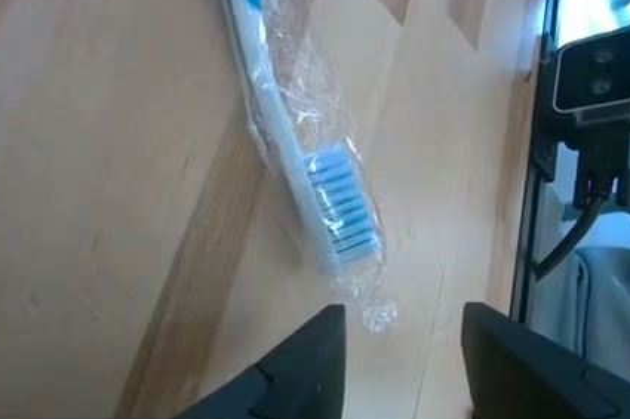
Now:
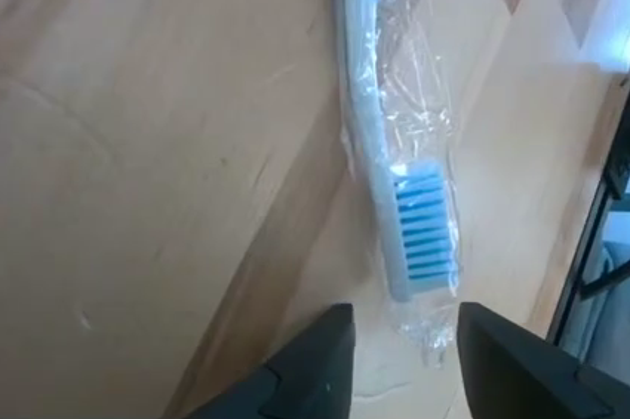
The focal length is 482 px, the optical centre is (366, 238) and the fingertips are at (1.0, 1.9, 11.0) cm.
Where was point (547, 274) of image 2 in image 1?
[495, 257]
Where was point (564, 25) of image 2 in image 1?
[455, 32]
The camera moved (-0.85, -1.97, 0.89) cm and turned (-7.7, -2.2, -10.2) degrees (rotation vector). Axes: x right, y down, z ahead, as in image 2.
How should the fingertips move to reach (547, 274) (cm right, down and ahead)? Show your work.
Match in image 1: (495, 257)
Lens distortion: small
Without the rotation = (495, 257) rotated by (7.7, 2.2, 10.2) degrees = (515, 217)
Disparity in y = 217 − 274 = -57 px
Pixels from centre = 217 − 238 = -21 px
Depth = (focal length × move down − pixels from centre × move ahead) ÷ disparity = (482 × (-1.97) − (-21) × 0.89) ÷ (-57) = (-949.54 − (-18.69)) ÷ (-57) = -930.85 ÷ (-57) = 16.3 cm
Right of the camera = (x − centre x) × depth ÷ focal length = (547 − 366) × 16.3 ÷ 482 = 6.1 cm
Down from the camera = (y − centre y) × depth ÷ focal length = (274 − 238) × 16.3 ÷ 482 = 1.2 cm
From the fingertips = (right, down, depth) − fingertips = (6.1, 1.2, 16.3) − (1.0, 1.9, 11.0) = (5.1, -0.7, 5.3) cm
Would closing now pinch that exact spot? no
